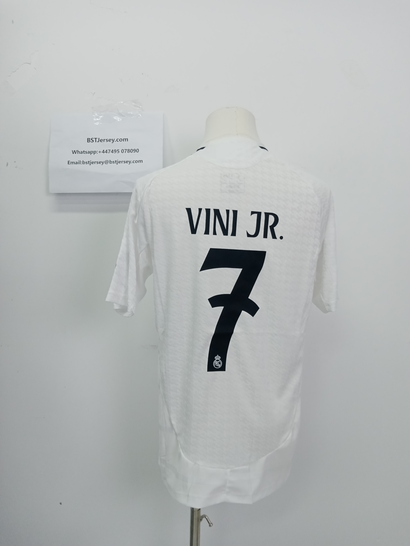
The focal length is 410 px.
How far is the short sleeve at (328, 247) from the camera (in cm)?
96.5
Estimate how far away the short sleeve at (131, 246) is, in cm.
91.8
